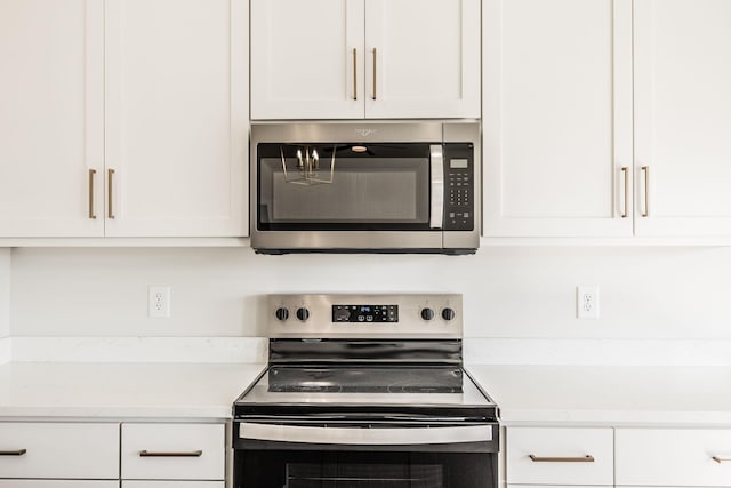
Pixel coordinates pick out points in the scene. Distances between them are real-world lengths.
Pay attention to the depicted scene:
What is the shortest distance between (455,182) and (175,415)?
1009 millimetres

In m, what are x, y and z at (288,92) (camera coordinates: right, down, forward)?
(-0.24, -0.47, 1.72)

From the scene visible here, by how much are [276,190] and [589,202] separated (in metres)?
0.95

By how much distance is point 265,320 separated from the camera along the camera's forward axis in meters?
2.02

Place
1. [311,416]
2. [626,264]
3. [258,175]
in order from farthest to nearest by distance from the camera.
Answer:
[626,264]
[258,175]
[311,416]

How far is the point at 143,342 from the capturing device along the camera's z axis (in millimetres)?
2012

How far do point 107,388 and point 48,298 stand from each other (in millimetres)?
627

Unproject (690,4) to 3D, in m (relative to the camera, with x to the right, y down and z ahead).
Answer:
(0.99, -0.73, 1.69)

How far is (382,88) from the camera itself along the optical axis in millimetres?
1706

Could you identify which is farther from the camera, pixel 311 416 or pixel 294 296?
pixel 294 296

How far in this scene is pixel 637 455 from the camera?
55.7 inches

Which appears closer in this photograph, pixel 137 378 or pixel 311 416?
pixel 311 416

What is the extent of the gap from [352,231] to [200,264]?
26.8 inches

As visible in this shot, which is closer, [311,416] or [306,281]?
[311,416]

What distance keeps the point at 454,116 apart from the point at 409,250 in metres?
0.44

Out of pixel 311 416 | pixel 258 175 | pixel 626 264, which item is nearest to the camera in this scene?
pixel 311 416

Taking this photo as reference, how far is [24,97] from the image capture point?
1.73 m

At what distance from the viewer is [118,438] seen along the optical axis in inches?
57.1

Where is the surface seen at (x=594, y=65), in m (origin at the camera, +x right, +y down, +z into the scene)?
(0.70, -0.54, 1.69)

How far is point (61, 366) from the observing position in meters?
1.95

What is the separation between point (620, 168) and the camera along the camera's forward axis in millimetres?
1683

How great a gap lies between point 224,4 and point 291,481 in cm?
140

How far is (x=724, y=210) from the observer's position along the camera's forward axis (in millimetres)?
1672
